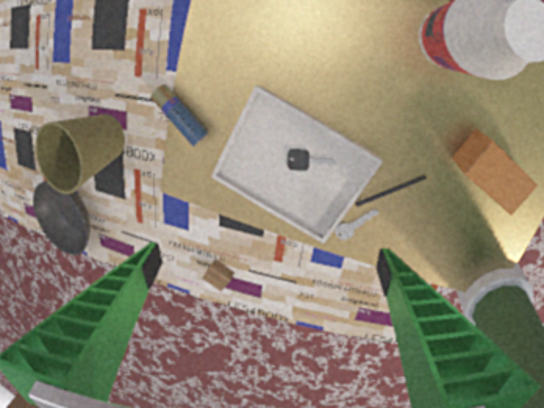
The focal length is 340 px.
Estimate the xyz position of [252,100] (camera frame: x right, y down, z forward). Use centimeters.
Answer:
(-1.9, -9.5, 30.5)

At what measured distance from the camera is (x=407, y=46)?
10.26 inches

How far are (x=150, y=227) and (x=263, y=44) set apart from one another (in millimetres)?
263

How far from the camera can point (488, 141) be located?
0.786ft

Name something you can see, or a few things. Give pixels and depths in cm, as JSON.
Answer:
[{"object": "block", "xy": [494, 172], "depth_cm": 24.3}, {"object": "tray", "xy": [285, 188], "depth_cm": 34.5}, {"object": "bottle", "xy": [479, 36], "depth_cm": 13.7}, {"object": "battery", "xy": [178, 114], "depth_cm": 32.1}, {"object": "key", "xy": [304, 160], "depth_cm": 32.4}]

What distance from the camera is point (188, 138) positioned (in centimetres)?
32.9

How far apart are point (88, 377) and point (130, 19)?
0.351 meters

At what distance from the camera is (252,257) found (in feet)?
1.304

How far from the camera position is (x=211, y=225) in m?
0.393

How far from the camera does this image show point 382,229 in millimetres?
341

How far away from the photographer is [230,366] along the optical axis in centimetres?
147.1

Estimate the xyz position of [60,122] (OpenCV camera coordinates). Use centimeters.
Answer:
(-21.1, -7.6, 28.9)

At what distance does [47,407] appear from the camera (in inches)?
2.66
